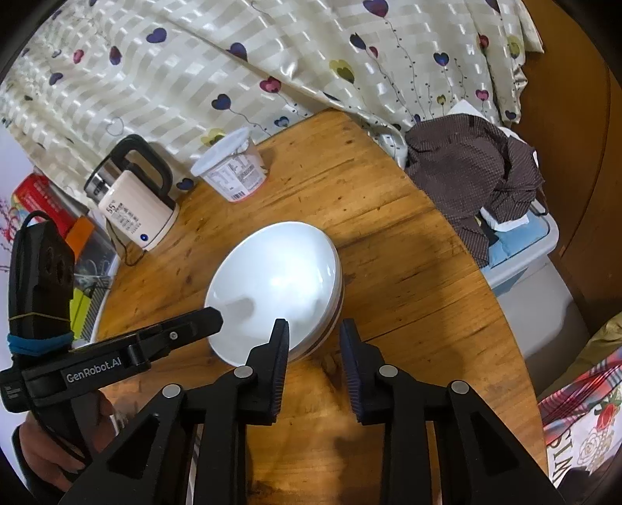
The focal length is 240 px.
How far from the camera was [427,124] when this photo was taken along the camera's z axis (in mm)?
469

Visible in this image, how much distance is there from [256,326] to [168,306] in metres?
0.222

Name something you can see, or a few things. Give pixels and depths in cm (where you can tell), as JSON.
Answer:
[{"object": "patterned curtain", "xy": [233, 58]}, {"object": "round wooden table", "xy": [408, 280], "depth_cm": 17.7}, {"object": "white lidded tub", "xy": [231, 169], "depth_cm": 32.0}, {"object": "cream electric kettle", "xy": [134, 202], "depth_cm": 39.9}]

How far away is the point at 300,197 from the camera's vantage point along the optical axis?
0.992ft

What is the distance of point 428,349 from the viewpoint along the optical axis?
0.143 meters

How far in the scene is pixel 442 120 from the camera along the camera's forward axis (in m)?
0.439

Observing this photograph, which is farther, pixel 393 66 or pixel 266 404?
pixel 393 66

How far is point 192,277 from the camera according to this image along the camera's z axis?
1.045 feet

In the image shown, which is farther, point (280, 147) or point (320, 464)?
point (280, 147)

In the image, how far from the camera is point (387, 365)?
0.080 metres

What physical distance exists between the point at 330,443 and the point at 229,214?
34.5cm

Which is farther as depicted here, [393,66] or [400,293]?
[393,66]

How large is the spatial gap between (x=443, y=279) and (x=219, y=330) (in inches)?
6.67

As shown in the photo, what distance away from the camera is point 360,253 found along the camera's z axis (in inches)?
8.38

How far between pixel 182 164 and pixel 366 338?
1.896ft

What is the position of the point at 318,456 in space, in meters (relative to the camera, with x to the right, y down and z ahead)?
(0.005, 0.138, 0.131)

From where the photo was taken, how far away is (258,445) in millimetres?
151

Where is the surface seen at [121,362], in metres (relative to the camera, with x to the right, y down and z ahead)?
(-0.087, 0.046, 0.077)
